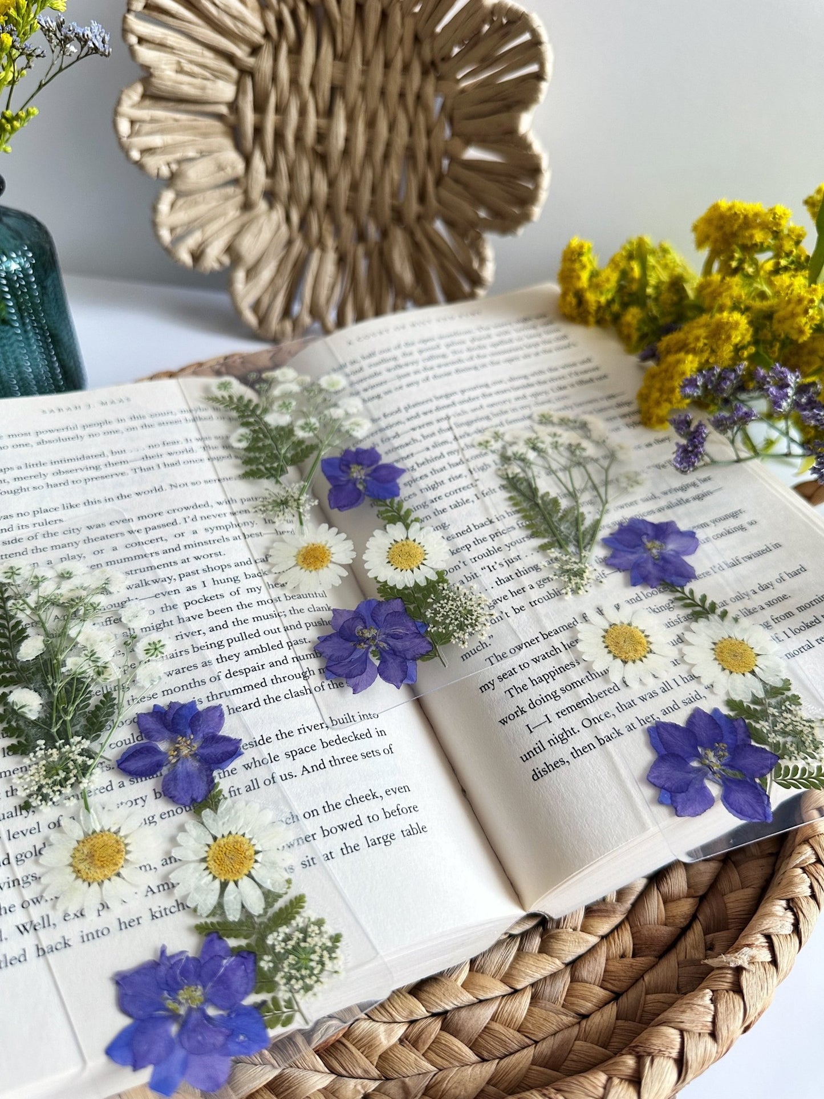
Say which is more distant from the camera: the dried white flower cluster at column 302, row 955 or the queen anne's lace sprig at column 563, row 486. The queen anne's lace sprig.
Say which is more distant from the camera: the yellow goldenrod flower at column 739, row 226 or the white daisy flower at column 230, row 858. The yellow goldenrod flower.
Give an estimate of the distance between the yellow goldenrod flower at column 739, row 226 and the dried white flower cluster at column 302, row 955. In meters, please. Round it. Around 0.27 meters.
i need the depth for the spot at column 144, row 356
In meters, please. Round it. Around 0.47 meters.
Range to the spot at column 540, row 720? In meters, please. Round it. Around 0.30 meters.
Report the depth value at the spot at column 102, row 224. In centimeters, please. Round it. Around 49 centimeters.
